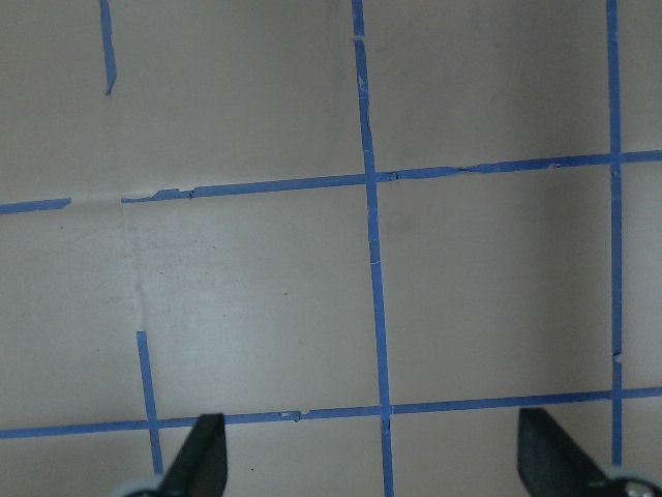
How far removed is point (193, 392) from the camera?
505 mm

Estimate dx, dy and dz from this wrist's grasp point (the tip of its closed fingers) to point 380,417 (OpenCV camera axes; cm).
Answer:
(3.7, 11.9, 34.3)

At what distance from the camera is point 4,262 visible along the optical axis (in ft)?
1.621

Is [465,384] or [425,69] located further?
[465,384]

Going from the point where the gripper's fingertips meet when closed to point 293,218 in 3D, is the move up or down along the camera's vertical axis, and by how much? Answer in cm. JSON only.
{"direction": "up", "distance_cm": 8.7}

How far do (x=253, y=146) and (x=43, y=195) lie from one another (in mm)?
219

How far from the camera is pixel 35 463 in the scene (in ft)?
1.705

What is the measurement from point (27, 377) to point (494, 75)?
1.866 feet

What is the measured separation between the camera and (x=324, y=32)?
1.506 feet

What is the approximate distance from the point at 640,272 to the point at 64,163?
58.5cm

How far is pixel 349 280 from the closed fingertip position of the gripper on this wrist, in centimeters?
32.8

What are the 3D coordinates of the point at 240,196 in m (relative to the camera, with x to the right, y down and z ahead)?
(-0.092, -0.052, 0.480)

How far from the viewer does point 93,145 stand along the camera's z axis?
47.7 cm

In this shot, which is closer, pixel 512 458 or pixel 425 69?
pixel 425 69

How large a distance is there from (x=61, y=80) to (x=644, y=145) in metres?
0.572

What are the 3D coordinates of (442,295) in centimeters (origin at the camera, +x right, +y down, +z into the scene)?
(11.0, 4.7, 48.6)

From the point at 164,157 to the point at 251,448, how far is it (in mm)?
315

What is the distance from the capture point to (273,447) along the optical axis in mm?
510

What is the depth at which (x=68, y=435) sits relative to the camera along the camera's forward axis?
0.515 metres

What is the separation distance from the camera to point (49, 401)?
511mm

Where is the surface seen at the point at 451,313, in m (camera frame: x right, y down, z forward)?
(0.120, 0.065, 0.488)

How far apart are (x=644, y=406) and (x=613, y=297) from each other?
4.77 inches

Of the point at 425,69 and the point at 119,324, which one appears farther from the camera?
the point at 119,324

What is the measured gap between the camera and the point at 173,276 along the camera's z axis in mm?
491

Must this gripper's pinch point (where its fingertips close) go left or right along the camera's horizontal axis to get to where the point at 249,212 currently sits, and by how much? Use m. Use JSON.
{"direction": "left", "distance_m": 0.095}
